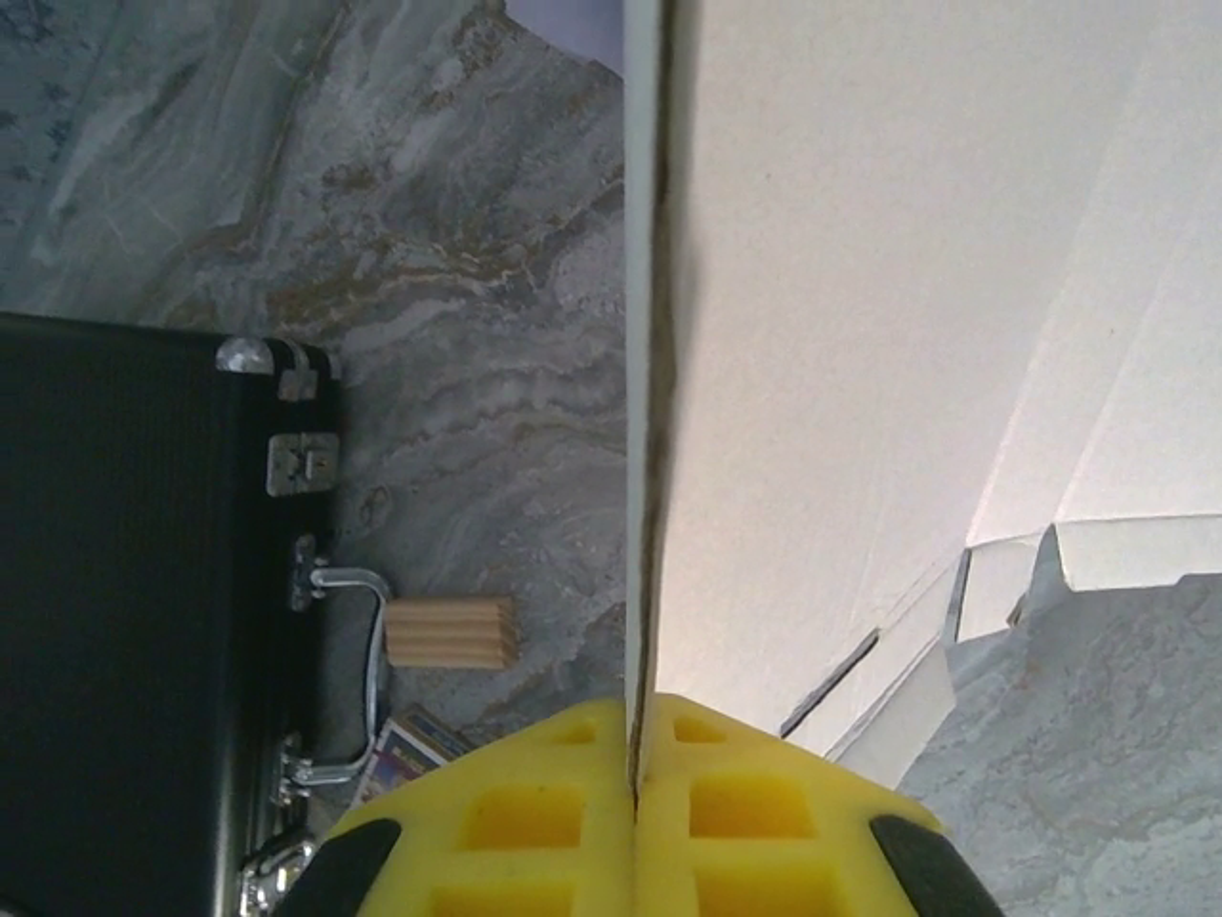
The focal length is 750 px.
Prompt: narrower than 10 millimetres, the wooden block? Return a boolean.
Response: false

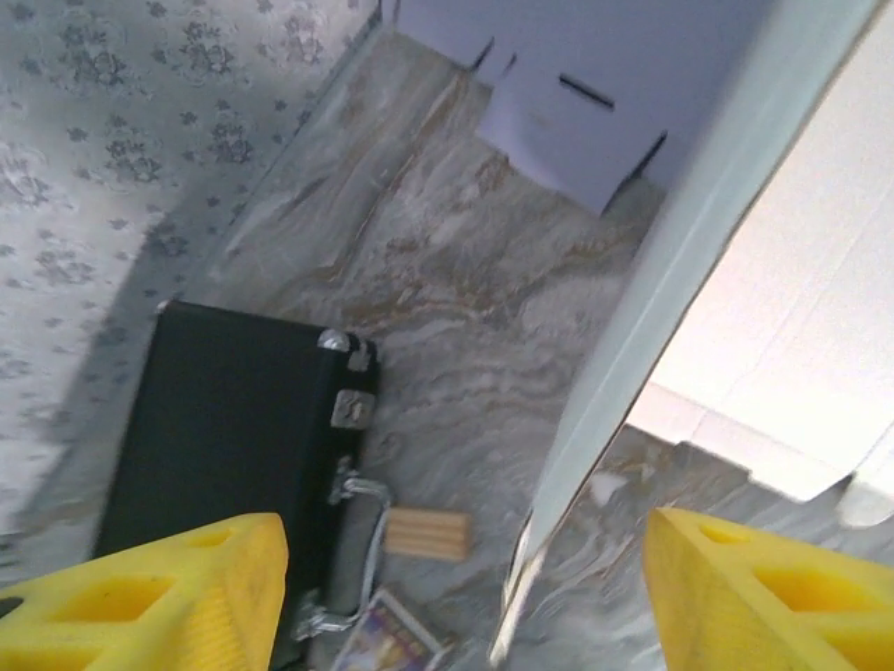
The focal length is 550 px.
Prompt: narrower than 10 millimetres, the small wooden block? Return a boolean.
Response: false

